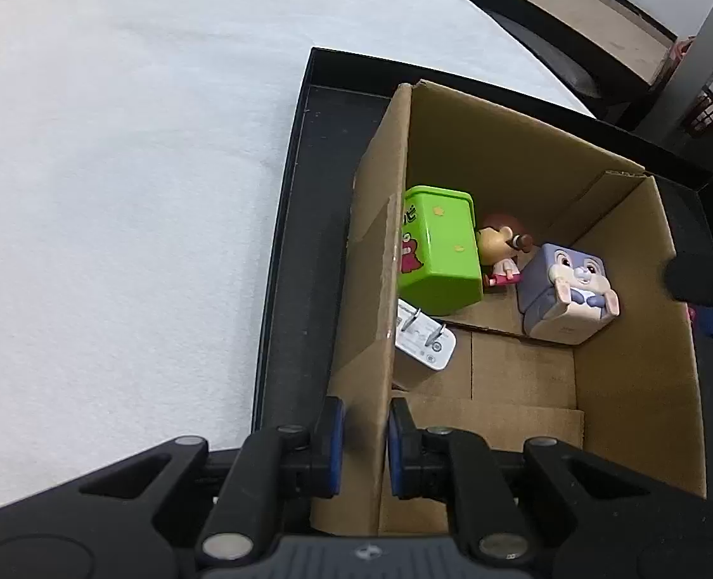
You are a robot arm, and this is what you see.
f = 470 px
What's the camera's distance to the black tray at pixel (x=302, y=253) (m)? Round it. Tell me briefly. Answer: 0.27 metres, roughly.
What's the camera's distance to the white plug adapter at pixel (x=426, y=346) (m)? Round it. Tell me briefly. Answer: 0.20 metres, roughly.
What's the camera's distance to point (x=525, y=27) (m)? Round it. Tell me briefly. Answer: 0.51 metres, roughly.
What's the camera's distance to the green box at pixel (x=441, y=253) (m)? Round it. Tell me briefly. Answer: 0.22 metres, roughly.
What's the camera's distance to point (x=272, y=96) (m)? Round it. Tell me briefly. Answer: 0.32 metres, roughly.
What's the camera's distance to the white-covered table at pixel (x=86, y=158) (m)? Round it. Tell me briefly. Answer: 0.27 metres, roughly.
